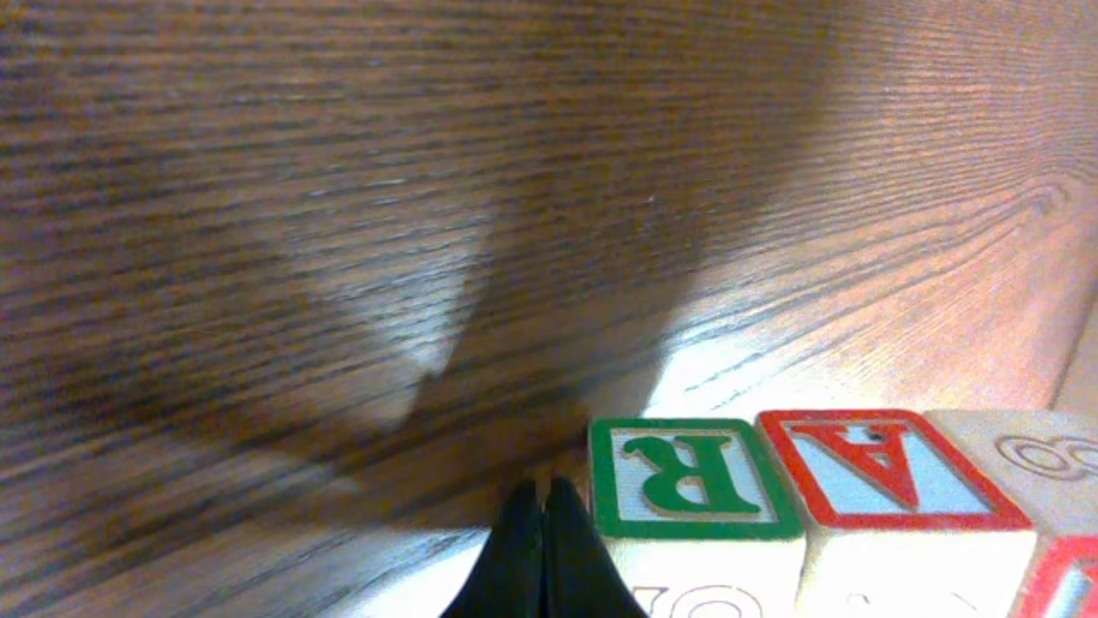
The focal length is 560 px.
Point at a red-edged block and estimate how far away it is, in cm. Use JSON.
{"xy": [920, 534], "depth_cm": 7.4}
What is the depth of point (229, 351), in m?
0.062
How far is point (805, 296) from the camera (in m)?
0.147
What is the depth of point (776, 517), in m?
0.078
